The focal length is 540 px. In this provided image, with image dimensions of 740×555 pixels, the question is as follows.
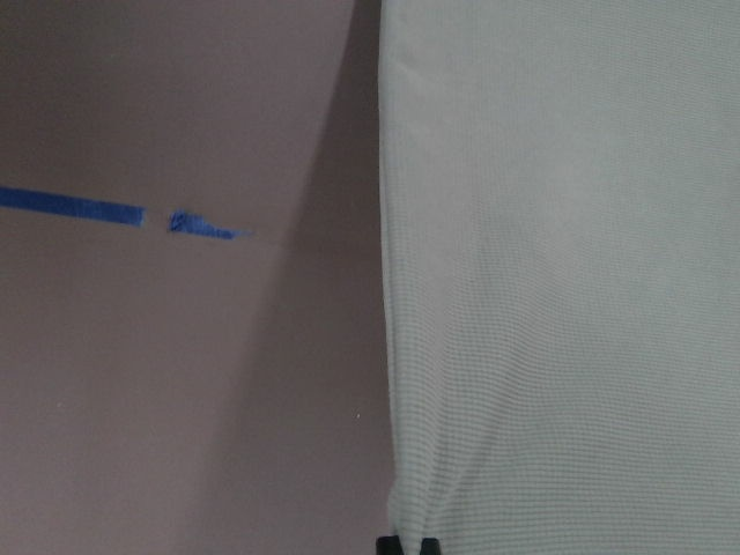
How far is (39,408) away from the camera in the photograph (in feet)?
0.894

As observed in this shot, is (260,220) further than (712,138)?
No

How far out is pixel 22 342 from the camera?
26.9 centimetres

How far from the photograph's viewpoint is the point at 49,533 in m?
0.275

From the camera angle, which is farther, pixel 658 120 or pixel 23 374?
pixel 658 120

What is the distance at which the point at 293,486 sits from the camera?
30.0 cm

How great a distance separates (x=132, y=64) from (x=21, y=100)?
0.184 feet

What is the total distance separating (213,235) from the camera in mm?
282

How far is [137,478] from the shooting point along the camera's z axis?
0.284 metres

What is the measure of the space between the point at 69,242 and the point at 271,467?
158 mm

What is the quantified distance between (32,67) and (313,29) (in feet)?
0.459

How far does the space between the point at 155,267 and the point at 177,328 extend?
0.034 m

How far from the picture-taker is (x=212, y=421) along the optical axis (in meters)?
0.289

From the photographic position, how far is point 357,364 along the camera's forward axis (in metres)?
0.300

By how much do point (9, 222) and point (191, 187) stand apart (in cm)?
8.9

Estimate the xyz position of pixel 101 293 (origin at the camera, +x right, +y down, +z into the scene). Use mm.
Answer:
(-138, 6, 275)

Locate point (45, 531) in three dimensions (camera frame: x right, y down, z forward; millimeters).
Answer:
(-167, 129, 275)

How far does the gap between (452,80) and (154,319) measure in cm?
20.3

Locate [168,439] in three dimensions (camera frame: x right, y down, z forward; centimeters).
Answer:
(-10.8, 8.5, 28.6)

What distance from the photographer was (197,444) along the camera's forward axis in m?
0.289
